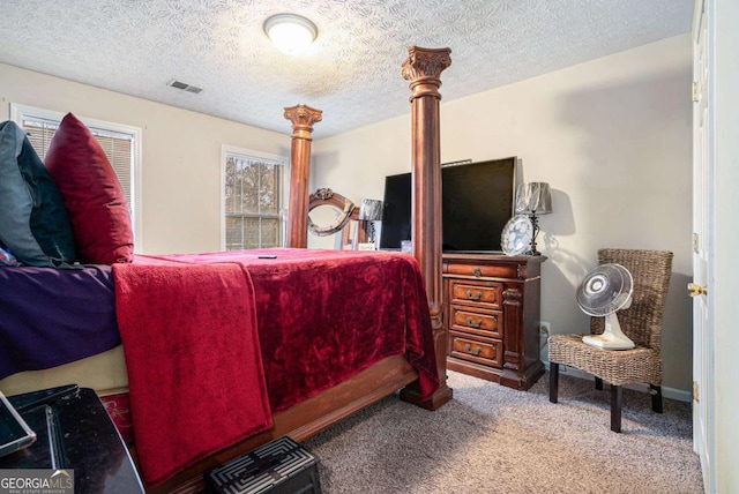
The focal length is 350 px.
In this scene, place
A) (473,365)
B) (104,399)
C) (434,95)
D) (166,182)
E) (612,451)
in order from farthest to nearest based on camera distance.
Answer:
(166,182), (473,365), (434,95), (612,451), (104,399)

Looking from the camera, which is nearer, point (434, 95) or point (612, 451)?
point (612, 451)

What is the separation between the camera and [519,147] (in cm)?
319

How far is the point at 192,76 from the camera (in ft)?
10.3

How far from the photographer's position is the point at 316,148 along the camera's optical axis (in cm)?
521

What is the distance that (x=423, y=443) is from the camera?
1825 mm

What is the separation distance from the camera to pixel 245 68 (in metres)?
2.98

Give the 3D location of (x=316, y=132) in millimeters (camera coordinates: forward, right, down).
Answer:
(4844, -725, -1585)

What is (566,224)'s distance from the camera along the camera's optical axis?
2.92 m

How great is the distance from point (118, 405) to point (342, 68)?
2.82 metres

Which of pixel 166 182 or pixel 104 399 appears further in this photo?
pixel 166 182

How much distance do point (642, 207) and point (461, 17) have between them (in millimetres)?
1871

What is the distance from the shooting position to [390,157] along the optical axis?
4266 millimetres

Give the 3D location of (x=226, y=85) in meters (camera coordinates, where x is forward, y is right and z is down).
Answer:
(3.34, -1.36, -1.53)

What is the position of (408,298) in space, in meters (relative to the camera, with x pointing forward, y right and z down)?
(2.15, 0.24, 0.31)

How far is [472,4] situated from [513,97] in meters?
1.31

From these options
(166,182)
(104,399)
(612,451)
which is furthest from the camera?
(166,182)

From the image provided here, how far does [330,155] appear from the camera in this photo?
4.99 meters

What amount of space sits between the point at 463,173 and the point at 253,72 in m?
2.13

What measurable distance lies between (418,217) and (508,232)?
1212 millimetres

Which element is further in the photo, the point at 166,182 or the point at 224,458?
the point at 166,182

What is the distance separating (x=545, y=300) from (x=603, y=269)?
0.79m

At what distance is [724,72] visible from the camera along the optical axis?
996mm
